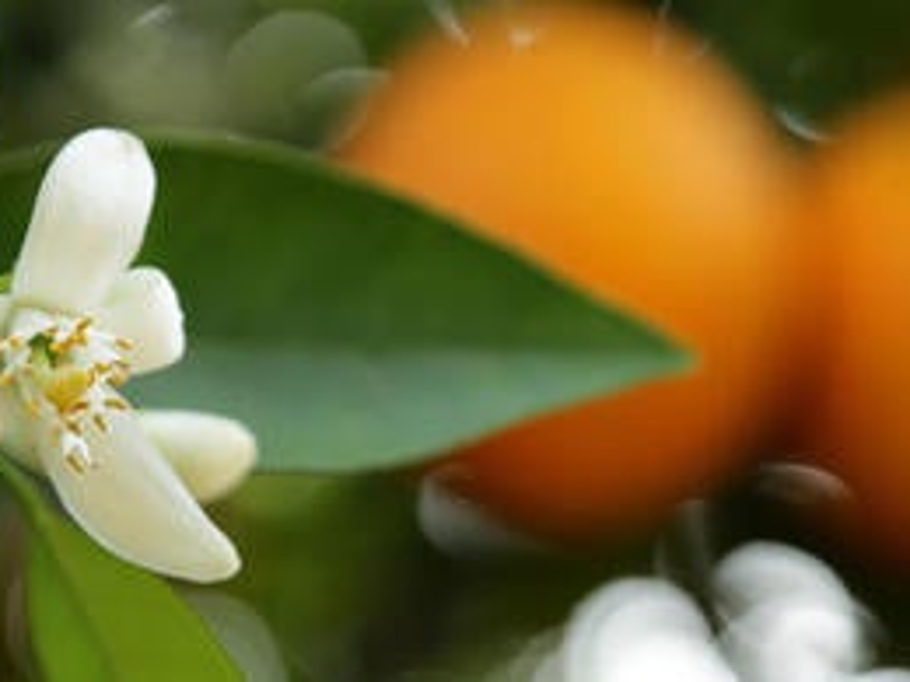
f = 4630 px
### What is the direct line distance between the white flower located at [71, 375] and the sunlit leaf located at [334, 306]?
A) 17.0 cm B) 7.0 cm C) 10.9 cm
C

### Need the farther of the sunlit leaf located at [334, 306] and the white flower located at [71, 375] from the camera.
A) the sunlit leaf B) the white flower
A

